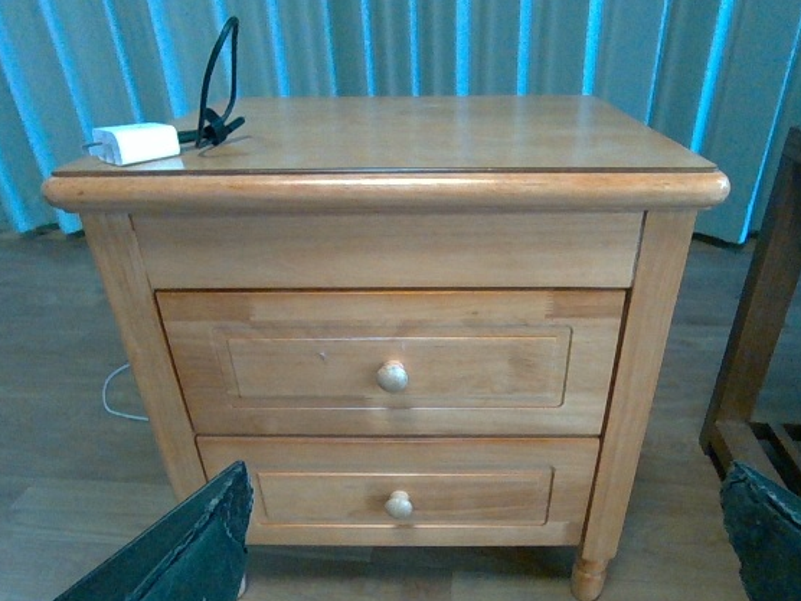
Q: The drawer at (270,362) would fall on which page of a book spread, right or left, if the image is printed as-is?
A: Left
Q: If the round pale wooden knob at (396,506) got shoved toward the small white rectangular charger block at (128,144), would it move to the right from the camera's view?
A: No
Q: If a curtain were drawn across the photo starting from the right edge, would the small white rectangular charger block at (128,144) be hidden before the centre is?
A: No
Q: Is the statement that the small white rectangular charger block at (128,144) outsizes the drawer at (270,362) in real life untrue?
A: Yes
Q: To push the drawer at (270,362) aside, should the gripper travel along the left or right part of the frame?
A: Left
